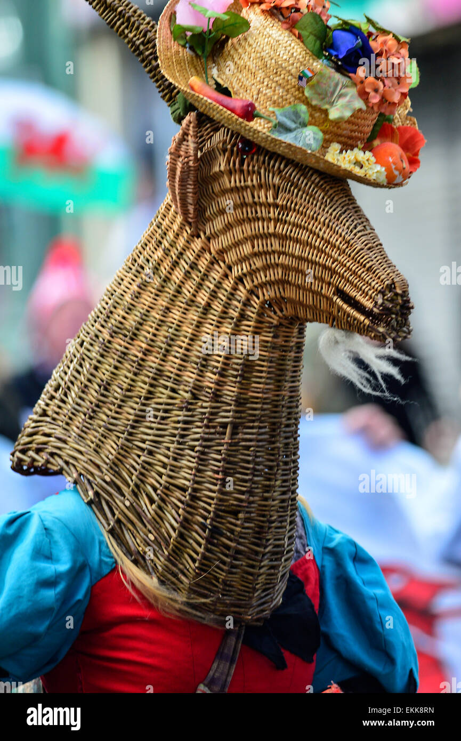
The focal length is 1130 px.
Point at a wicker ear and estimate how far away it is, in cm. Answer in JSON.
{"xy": [184, 169], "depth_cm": 151.2}
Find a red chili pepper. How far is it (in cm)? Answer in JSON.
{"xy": [225, 99], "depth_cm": 146.5}
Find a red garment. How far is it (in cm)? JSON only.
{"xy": [166, 647], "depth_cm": 153.0}
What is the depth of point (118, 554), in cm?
153.4
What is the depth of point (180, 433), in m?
1.533
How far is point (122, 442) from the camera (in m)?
1.552
